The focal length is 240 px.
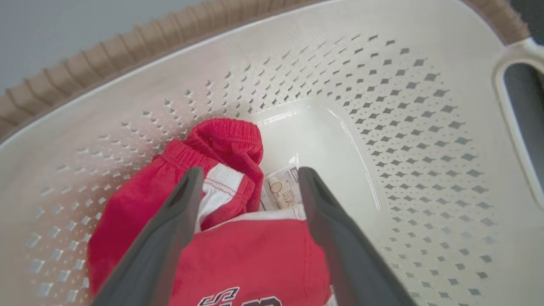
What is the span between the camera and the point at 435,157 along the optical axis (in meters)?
0.190

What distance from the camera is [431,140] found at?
189 mm

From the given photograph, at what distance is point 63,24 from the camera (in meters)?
0.213

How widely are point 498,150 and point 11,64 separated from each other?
0.403 meters

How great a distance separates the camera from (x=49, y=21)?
0.689 ft

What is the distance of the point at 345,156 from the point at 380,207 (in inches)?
2.32

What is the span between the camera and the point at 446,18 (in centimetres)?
13.6

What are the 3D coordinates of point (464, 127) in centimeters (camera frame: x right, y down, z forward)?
(13.1, -1.7, 16.7)

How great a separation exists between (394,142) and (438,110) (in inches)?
1.84

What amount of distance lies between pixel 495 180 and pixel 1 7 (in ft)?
1.453

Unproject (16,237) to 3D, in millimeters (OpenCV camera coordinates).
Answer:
(-128, 43, 110)

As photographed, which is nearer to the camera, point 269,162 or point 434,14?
point 434,14

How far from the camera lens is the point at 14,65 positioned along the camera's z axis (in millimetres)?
202

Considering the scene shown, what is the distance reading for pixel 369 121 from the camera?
0.226 metres

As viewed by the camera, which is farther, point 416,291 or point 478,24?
point 416,291

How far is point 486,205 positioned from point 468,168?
0.087ft

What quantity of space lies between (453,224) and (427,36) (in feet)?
0.446

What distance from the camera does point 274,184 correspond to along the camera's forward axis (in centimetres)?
22.2

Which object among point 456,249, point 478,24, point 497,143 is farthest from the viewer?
point 456,249

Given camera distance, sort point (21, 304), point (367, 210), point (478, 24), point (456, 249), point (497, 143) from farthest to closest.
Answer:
point (367, 210) → point (456, 249) → point (497, 143) → point (478, 24) → point (21, 304)

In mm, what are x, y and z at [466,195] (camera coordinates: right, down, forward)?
(138, 30, 177)

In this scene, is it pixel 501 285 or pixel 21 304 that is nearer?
pixel 21 304

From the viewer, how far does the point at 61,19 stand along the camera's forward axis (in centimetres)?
21.3
